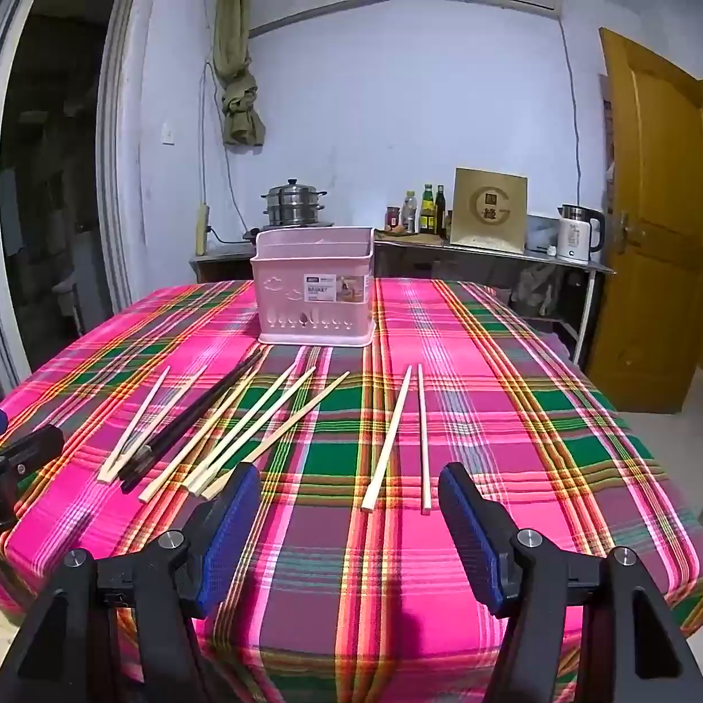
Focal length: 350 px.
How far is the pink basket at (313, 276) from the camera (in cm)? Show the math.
Real size ≈ 14.2 cm
Edge pixels: (255, 287), (372, 286)
Size in the image = √((372 − 255)² + (287 − 286)²) = 117 px
Distance = focal length × real size / size in the image = 350 × 14.2 / 117 = 42.5 cm
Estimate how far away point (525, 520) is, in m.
0.19
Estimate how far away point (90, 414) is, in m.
0.29
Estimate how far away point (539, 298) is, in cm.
149.7
